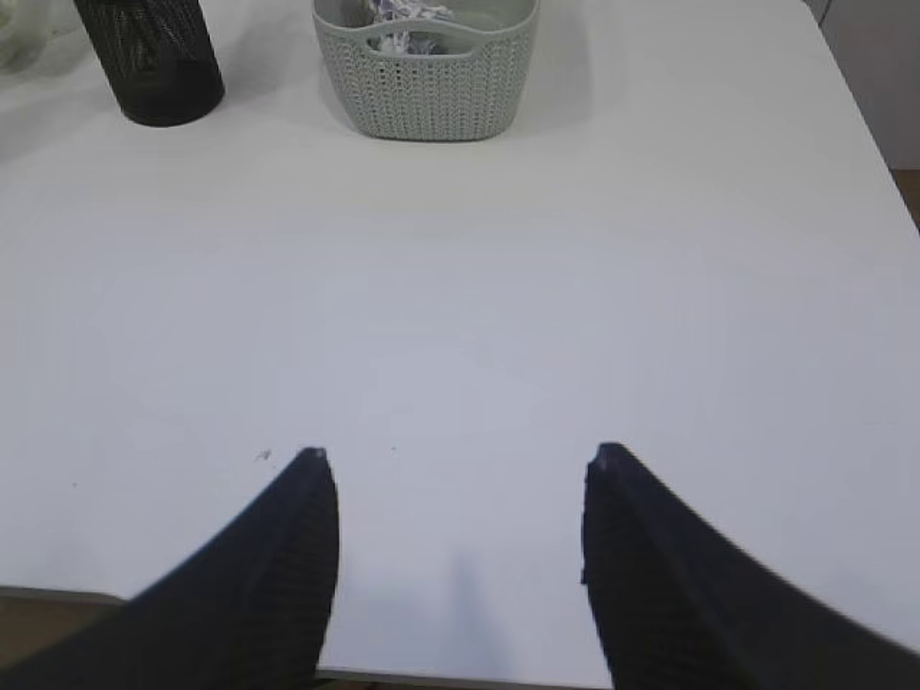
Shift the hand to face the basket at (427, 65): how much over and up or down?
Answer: 11 mm to the left / 33 mm up
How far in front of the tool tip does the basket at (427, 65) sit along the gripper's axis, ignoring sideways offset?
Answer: 382 mm
